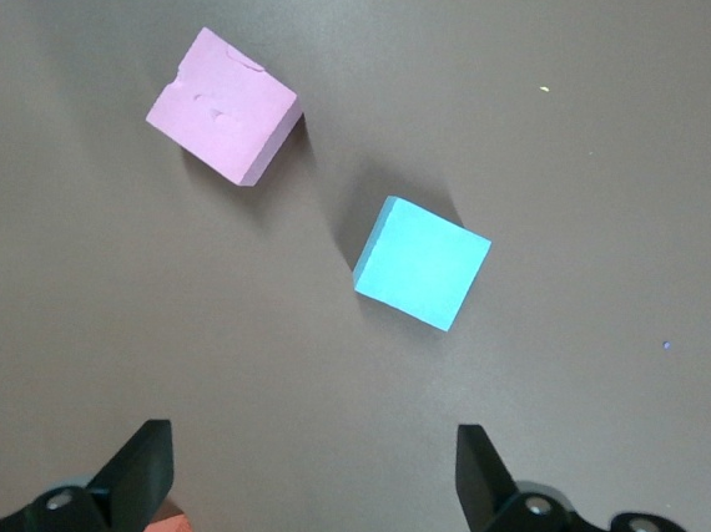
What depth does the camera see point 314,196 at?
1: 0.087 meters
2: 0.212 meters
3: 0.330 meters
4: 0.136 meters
3
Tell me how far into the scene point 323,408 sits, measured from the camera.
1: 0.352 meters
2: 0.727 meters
1
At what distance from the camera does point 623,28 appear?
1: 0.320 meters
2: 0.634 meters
1
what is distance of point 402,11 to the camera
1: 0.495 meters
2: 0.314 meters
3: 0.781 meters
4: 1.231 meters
2
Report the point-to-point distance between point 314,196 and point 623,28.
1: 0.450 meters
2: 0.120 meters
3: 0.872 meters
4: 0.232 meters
4
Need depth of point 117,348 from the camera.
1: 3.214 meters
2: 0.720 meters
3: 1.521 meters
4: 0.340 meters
4
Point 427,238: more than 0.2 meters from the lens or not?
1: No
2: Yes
2
